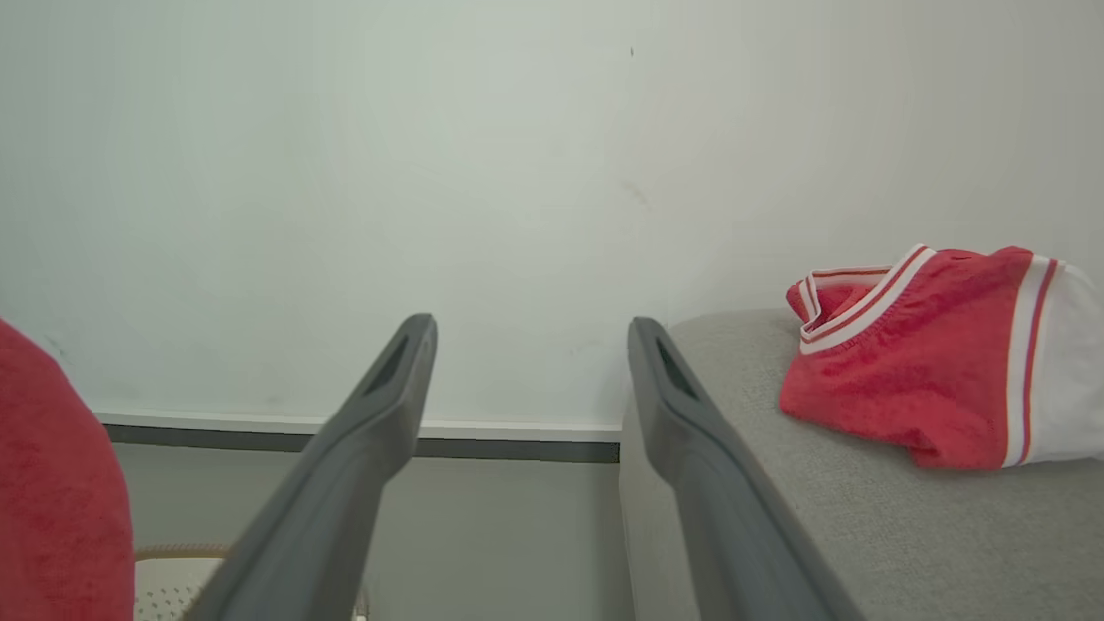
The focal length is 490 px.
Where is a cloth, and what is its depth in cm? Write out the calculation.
Pixel: (968, 362)
Opposite edges: (968, 467), (973, 253)
Size in pixels = sqrt((973 - 968)^2 + (467 - 253)^2) = 214 px
True size ≈ 12.4 cm
Distance = focal length * true size / size in pixels = 490 * 12.4 / 214 = 28.4 cm
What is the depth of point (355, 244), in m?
0.652
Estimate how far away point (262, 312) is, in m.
0.703
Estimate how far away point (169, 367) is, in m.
0.754
